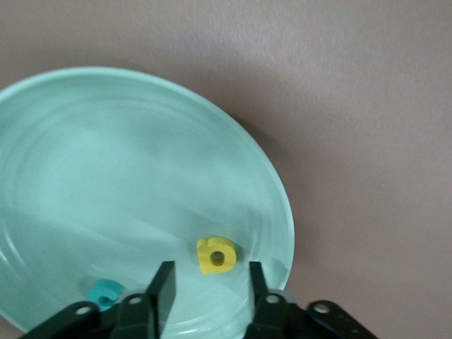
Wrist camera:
| EE-frame delta to the mint-green plate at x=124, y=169 (centimetres) | left: 5.2, up: 6.4, forward: 0.7 |
